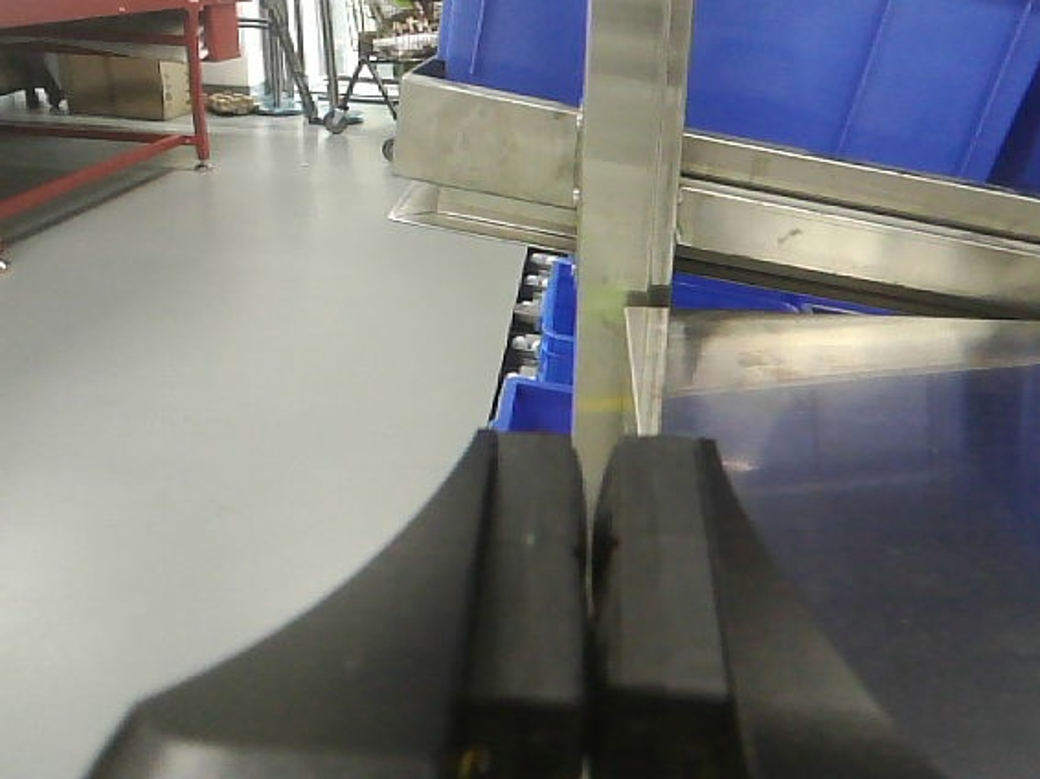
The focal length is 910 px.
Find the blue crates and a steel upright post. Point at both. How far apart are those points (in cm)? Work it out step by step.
Blue crates: at (827, 26), depth ≈ 66.3 cm
Steel upright post: at (634, 118), depth ≈ 54.5 cm
Difference across the image ≈ 17.3 cm
Depth difference = 66.3 − 54.5 = 11.8 cm
Distance = √(difference across the image² + depth difference²) = √(17.3² + 11.8²) = 20.9 cm
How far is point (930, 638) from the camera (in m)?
0.291
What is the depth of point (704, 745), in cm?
7.1
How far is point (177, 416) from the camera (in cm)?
181.9
